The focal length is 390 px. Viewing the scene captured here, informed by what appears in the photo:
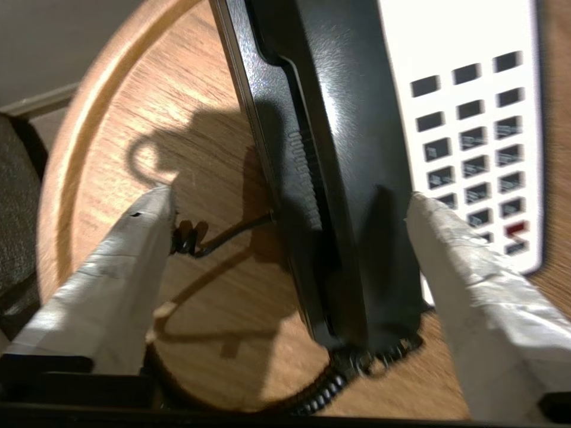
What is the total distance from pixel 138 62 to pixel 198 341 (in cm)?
17.0

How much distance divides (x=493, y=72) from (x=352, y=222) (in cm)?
8.9

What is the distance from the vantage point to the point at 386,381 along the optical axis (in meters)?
0.274

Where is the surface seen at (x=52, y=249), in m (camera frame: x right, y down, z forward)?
(-0.133, 0.021, 0.211)

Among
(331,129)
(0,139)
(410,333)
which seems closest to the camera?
(331,129)

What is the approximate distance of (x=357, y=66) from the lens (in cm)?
15.3

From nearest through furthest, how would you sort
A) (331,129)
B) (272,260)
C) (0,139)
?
(331,129) → (272,260) → (0,139)

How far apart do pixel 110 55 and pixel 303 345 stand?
0.211 meters

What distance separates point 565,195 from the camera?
0.283m

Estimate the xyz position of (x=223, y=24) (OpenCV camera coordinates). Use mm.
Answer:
(-26, -81, 164)

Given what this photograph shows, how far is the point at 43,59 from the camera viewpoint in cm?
52.5

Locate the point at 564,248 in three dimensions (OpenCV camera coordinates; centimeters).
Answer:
(19.9, 2.5, 28.6)

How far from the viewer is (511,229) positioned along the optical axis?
20.4 centimetres

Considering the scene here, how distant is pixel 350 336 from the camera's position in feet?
0.659

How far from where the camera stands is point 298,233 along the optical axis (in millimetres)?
193

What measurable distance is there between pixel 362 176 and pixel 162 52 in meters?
0.134

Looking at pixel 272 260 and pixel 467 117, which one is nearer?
pixel 467 117

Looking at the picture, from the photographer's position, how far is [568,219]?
285mm

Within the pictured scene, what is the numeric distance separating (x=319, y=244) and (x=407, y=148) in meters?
0.061

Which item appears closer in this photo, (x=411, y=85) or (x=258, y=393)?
(x=411, y=85)

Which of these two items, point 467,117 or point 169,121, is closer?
point 467,117

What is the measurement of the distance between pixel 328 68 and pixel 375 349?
0.438 feet

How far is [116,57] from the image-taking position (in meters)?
0.206
